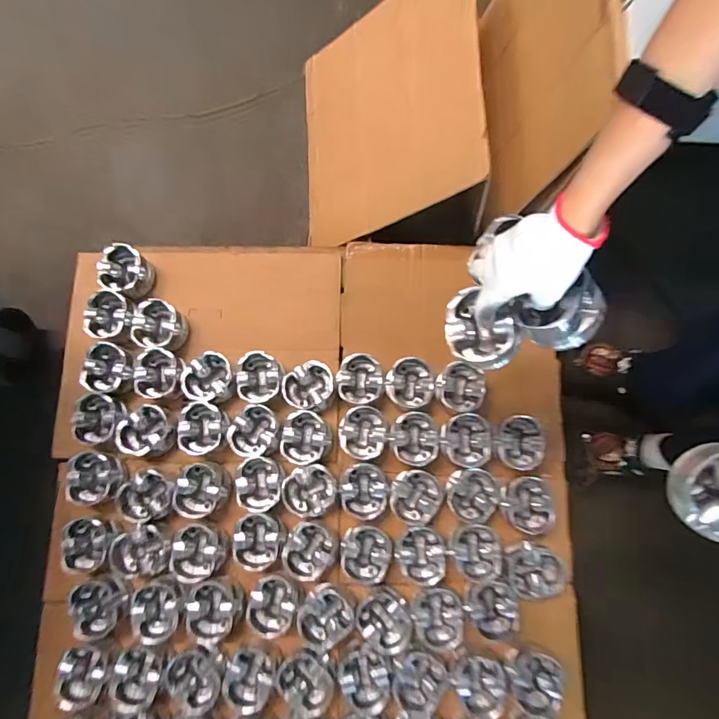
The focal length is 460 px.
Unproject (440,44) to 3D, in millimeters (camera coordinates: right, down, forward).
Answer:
(145, -564, 834)

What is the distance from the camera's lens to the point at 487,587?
719 mm

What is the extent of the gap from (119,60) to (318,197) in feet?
4.559

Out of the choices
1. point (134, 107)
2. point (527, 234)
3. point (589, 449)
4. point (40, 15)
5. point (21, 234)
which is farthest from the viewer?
point (134, 107)

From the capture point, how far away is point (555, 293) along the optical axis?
44.3cm

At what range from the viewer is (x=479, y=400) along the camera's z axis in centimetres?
75.7

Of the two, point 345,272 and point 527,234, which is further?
point 345,272

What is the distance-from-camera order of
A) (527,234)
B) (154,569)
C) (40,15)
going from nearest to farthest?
(527,234) → (154,569) → (40,15)

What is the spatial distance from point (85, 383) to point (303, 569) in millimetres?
470

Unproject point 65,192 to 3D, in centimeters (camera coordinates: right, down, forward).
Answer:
(-62.9, -35.7, 99.9)

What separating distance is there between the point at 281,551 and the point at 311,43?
6.042ft

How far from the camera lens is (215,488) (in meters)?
0.743

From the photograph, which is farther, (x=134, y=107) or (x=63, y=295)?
(x=134, y=107)

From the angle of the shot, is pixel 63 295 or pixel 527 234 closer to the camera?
pixel 527 234

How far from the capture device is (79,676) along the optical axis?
68.5 cm

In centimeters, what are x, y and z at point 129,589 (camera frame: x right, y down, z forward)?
(-36.1, 36.2, 72.2)

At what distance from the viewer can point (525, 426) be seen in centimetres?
76.4

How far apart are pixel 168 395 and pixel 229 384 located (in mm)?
105

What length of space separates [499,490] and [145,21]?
2.009 m

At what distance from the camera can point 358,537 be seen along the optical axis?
73.2 cm

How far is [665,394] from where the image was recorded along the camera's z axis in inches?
27.63

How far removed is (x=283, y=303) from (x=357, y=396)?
22.0cm

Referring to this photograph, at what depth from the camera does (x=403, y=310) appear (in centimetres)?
84.2
